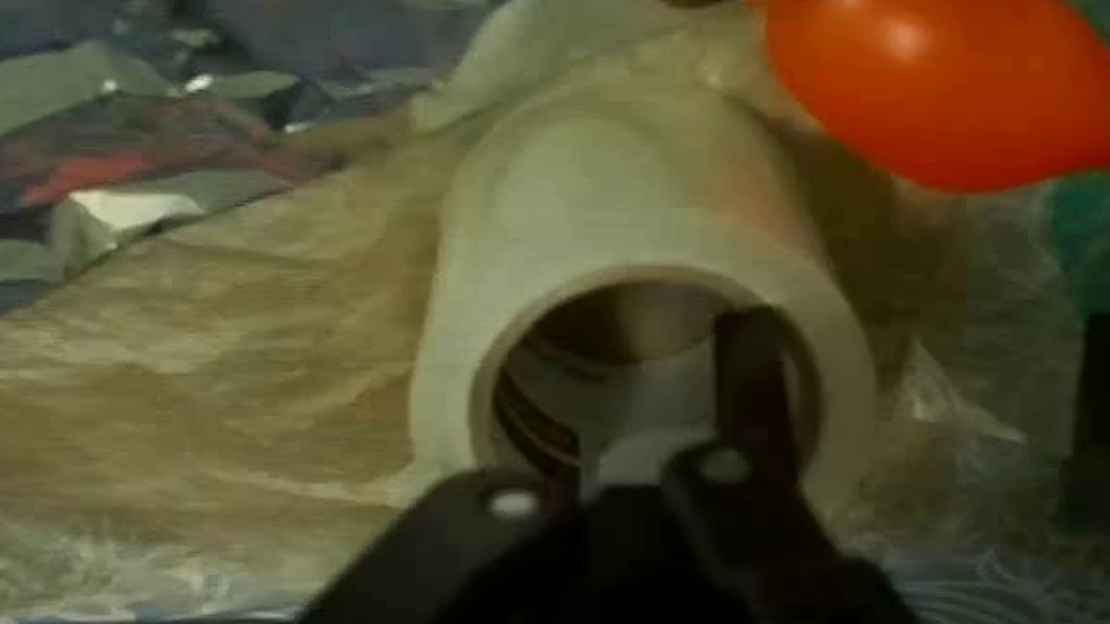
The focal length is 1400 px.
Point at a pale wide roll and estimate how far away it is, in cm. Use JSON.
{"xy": [623, 212], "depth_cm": 16.8}
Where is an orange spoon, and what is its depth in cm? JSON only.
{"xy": [944, 65], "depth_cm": 19.6}
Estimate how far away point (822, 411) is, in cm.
17.5
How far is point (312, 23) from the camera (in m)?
0.169
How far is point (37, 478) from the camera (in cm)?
22.4
